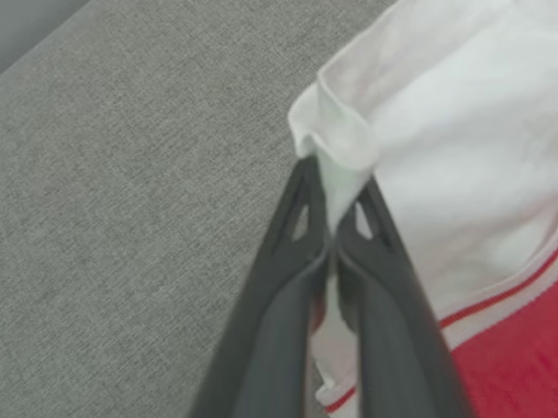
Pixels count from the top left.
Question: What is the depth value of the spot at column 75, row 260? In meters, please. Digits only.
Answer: 0.217

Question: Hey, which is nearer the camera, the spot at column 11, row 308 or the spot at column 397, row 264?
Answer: spot at column 397, row 264

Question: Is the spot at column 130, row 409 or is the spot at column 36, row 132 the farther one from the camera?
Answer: spot at column 36, row 132

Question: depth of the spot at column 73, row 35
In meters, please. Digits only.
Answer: 0.260

